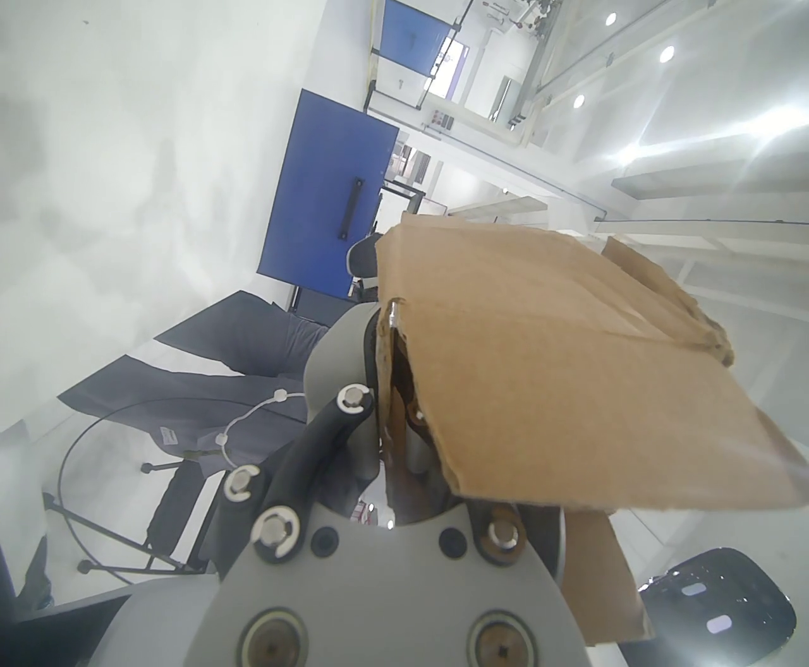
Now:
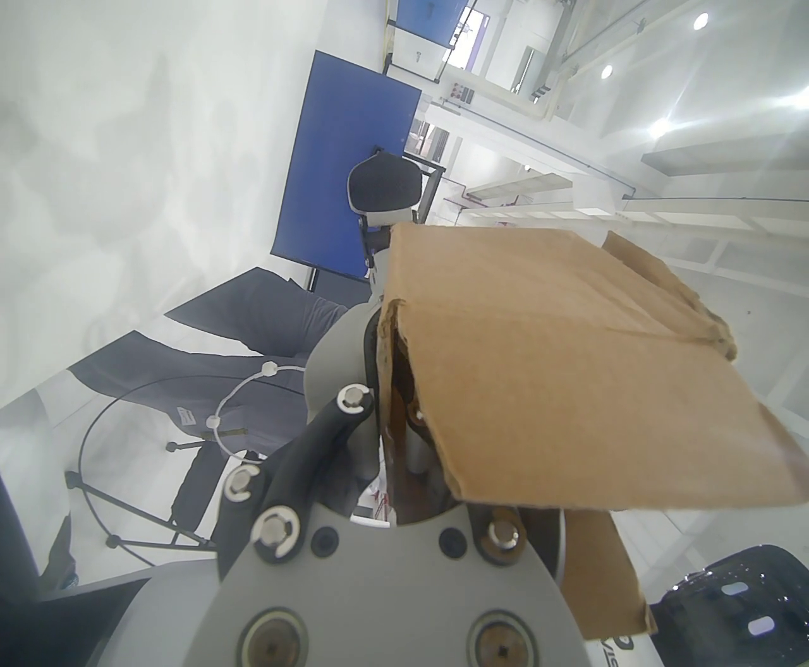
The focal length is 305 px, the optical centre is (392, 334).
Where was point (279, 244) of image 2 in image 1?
[265, 265]
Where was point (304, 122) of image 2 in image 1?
[289, 152]
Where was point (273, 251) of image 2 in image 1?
[259, 271]
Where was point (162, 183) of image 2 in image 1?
[160, 217]
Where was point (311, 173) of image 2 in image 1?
[296, 199]
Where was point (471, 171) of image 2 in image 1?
[452, 193]
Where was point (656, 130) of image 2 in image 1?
[625, 156]
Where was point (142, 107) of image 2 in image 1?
[145, 154]
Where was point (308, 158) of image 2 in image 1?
[293, 185]
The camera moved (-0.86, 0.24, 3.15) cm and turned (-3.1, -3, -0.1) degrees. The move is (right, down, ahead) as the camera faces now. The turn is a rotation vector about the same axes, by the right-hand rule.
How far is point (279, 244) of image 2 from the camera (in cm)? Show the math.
Same point in image 1: (265, 265)
Lens distortion: small
With the camera's turn undone = (265, 265) rotated by (3.1, 3, 0.1) degrees = (282, 249)
Parallax in y = 249 - 244 = 5 px, too small to triangulate
Depth: about 68.3 cm
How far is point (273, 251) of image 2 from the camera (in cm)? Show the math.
Same point in image 1: (259, 271)
Lens distortion: small
With the camera's turn undone = (259, 271) rotated by (3.1, 3, 0.1) degrees = (276, 255)
Parallax in y = 255 - 251 = 4 px, too small to triangulate
Depth: about 69.0 cm
